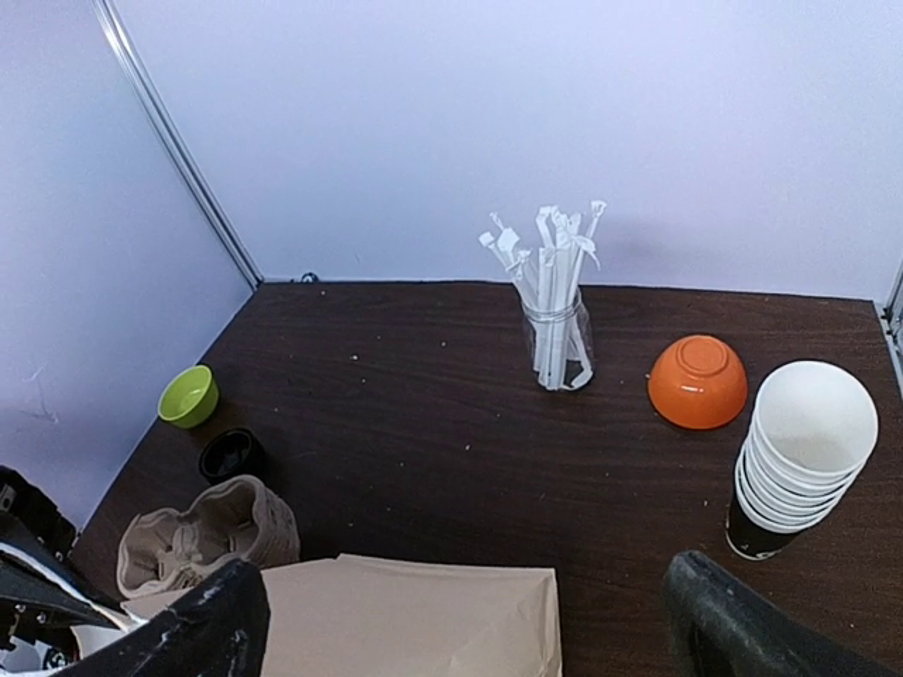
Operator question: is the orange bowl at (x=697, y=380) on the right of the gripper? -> yes
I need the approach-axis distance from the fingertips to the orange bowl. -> 0.33 metres
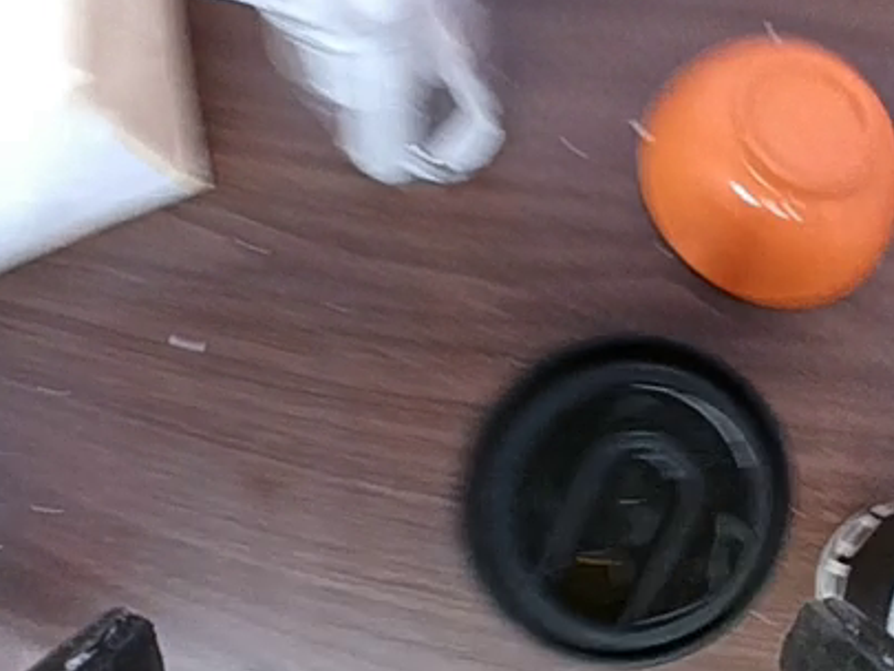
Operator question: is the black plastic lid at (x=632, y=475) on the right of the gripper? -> yes
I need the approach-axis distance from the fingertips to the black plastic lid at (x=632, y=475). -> 0.08 metres
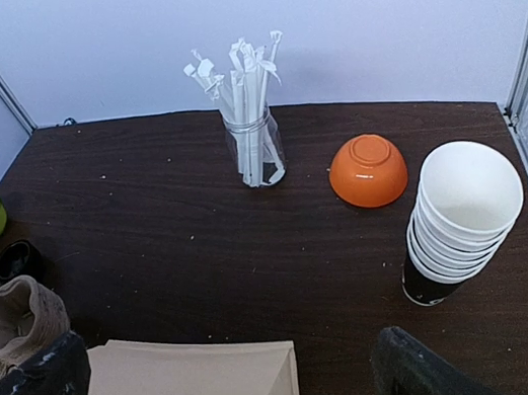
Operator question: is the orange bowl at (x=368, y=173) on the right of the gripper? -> yes
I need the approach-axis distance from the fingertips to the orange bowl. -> 0.33 metres
